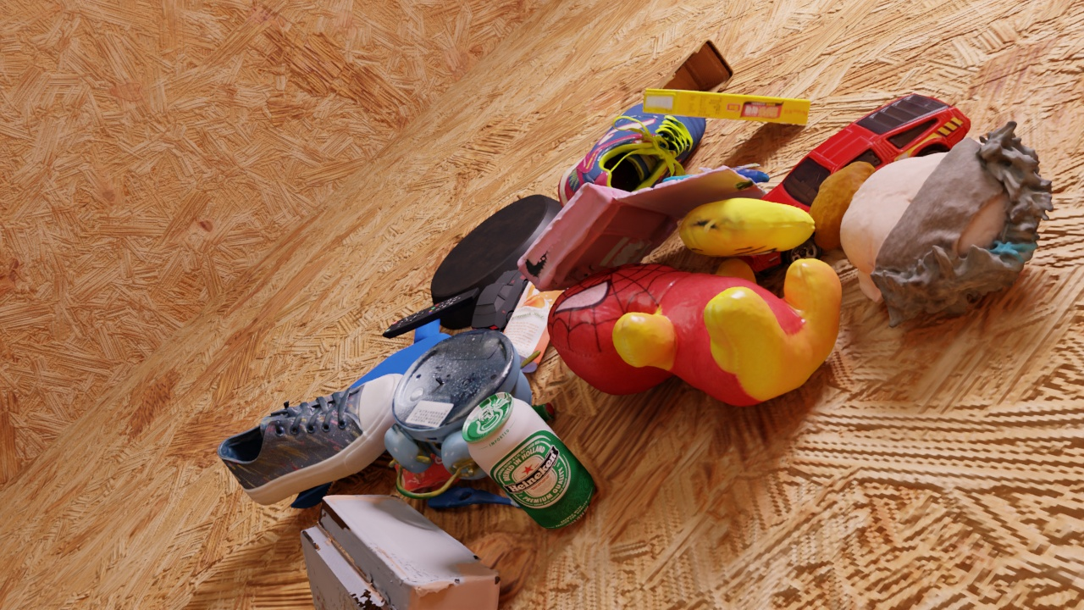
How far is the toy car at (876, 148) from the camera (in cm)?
61.2
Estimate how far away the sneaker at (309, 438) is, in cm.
76.9
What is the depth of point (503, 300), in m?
0.804
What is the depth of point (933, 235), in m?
0.462
